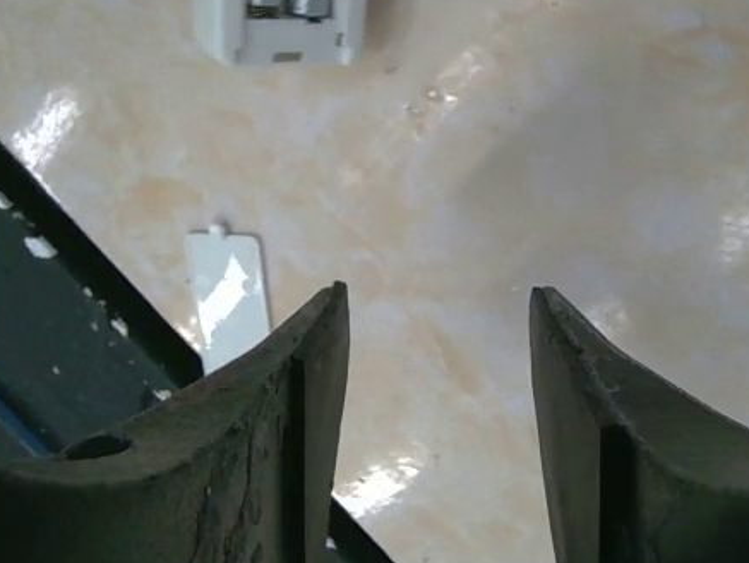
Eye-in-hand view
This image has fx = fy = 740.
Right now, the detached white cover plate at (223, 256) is 3.7 inches from the gripper tips.
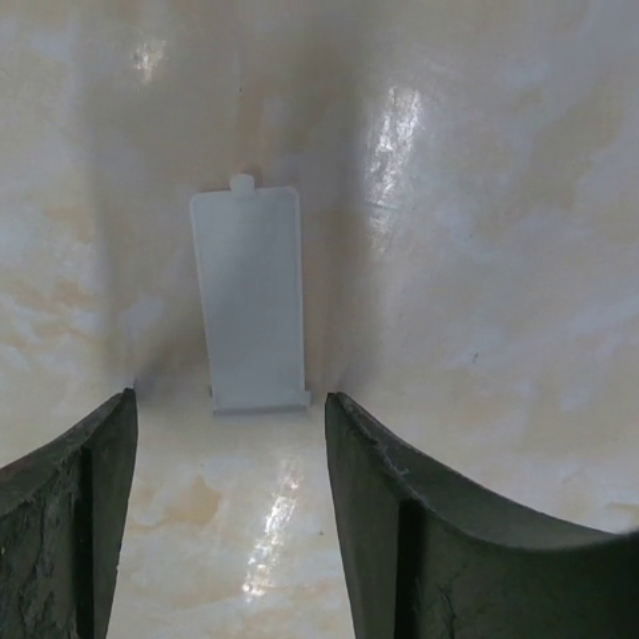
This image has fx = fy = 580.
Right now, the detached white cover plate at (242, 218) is 1.9 inches from the gripper tips.
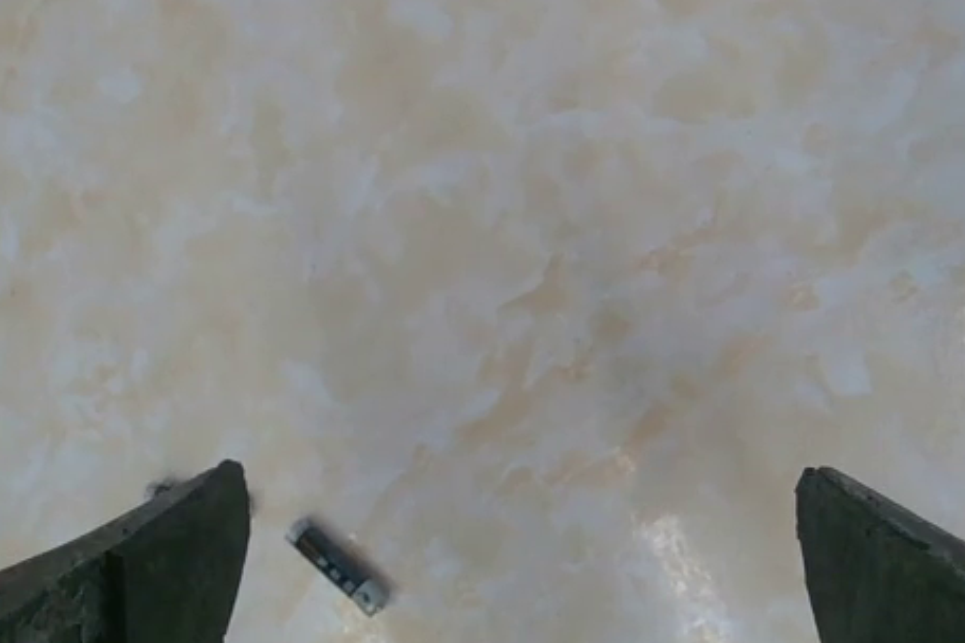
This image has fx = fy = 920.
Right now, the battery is 7.8 inches from the gripper tips.
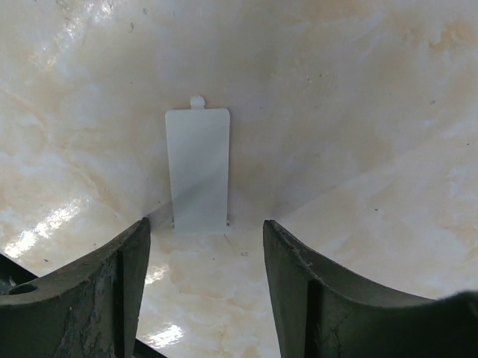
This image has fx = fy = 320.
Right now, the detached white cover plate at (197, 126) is 1.9 inches from the gripper tips.
